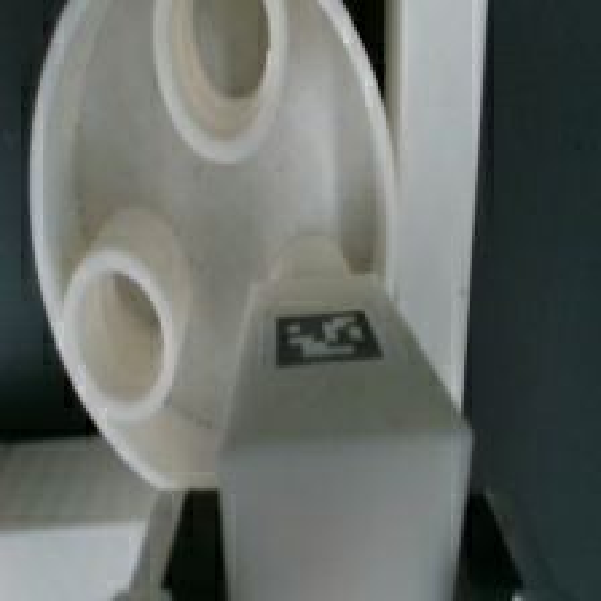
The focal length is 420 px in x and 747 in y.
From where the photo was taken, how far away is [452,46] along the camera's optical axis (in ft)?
0.35

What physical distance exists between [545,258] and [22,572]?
194 millimetres

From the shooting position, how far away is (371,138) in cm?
12.5

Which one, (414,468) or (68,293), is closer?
(414,468)

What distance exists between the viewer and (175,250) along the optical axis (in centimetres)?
13.8

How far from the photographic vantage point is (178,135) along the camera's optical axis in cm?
13.3

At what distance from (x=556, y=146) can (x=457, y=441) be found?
0.10 meters

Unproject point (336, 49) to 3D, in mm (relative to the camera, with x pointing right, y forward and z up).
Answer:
(9, 122, 40)

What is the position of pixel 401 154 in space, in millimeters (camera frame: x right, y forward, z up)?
(26, 113, 21)

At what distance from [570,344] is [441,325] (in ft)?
0.22

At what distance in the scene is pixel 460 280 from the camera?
0.12m

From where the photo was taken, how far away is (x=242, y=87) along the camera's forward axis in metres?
0.13

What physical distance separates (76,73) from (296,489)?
0.10m

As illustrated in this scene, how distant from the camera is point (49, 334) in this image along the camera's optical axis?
0.16 meters

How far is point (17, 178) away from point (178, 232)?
0.190 feet

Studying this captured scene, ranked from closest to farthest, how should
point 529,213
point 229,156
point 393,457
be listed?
point 393,457
point 229,156
point 529,213

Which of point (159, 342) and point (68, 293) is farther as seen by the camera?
point (159, 342)

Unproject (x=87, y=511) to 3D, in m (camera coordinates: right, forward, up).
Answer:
(-0.075, 0.147, -0.042)

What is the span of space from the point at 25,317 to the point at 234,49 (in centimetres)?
10.0

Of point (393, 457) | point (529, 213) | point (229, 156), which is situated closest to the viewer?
point (393, 457)

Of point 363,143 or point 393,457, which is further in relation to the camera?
point 363,143

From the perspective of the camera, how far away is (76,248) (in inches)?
5.29

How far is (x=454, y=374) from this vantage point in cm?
12.8
